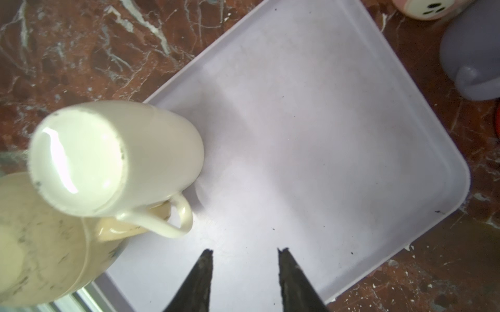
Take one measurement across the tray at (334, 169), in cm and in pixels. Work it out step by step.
True size ≈ 37.6 cm
Opposite edges: (114, 283), (405, 72)
Size in the image = √((405 − 114)² + (283 − 72)²) = 359 px
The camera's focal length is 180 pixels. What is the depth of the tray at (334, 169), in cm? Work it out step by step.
Distance = focal length × true size / size in the image = 180 × 37.6 / 359 = 18.9 cm
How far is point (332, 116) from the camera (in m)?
0.19
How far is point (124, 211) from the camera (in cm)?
10.3
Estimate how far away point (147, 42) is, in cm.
19.0
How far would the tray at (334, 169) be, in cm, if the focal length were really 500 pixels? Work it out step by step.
Distance = focal length × true size / size in the image = 500 × 37.6 / 359 = 52.4 cm
